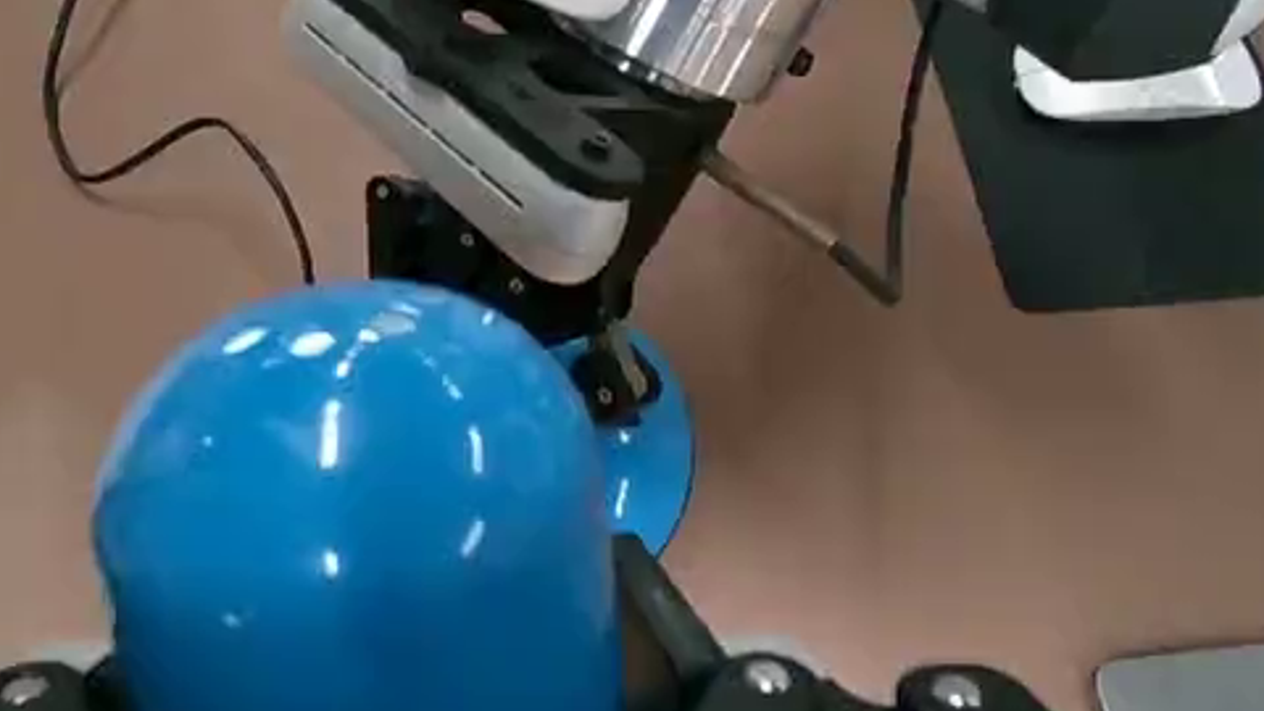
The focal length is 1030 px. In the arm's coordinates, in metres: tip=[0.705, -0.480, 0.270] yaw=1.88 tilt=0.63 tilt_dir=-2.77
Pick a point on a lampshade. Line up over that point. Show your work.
Lampshade: at (359, 514)
Where the gripper would land: (451, 569)
Offset right in the image ~ -0.001 m
Offset up in the image ~ -0.008 m, after correcting for the viewing angle (in raw pixels, the point is above the landing spot)
Image right, in the arm's axes = (cos(yaw), sin(yaw)) = (cos(1.88), sin(1.88)) = (-0.304, 0.953)
Image up, in the arm's axes = (-sin(yaw), cos(yaw)) = (-0.953, -0.304)
Move = offset right * image right + offset up * image up = -0.001 * (-0.304, 0.953) + (-0.008) * (-0.953, -0.304) = (0.008, 0.001) m
Goal = tip + move = (0.705, -0.480) + (0.008, 0.001) = (0.713, -0.479) m
Length of the move = sqrt(0.008**2 + 0.001**2) = 0.008 m
Lined up already (within 0.02 m)? 0.008 < 0.02, so yes
